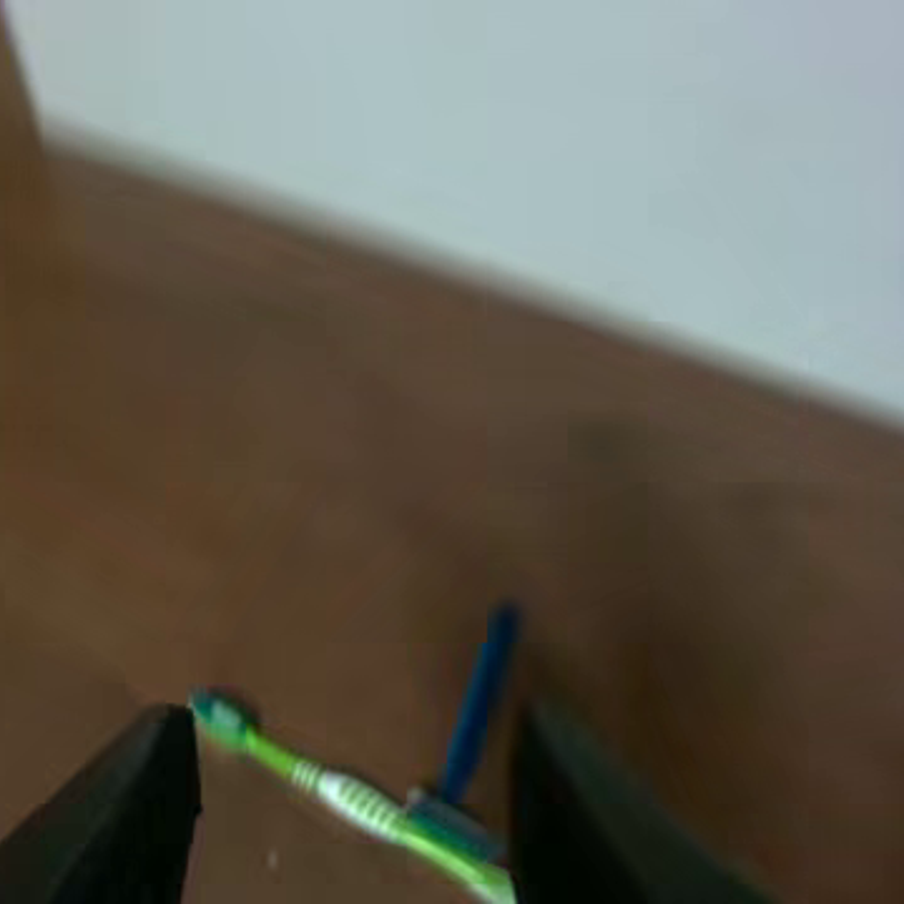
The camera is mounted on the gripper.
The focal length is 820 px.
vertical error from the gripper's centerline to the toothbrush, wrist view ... down: 8 in
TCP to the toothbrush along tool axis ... 7 in
